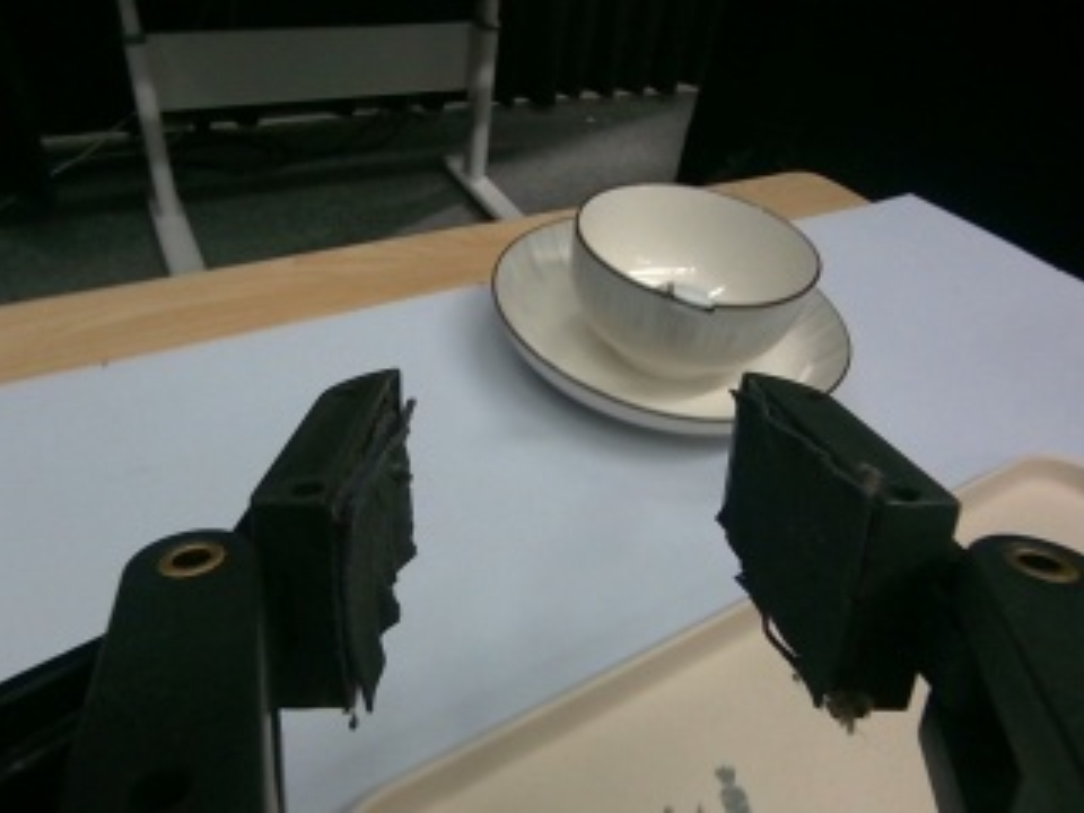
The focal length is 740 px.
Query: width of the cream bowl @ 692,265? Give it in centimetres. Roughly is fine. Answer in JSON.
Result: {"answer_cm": 10}
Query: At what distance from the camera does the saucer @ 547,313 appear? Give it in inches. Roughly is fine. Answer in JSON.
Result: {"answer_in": 15}
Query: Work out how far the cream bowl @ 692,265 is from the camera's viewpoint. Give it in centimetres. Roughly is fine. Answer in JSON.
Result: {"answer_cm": 39}
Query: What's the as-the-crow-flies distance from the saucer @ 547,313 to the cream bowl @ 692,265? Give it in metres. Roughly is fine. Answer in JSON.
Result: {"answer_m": 0.08}
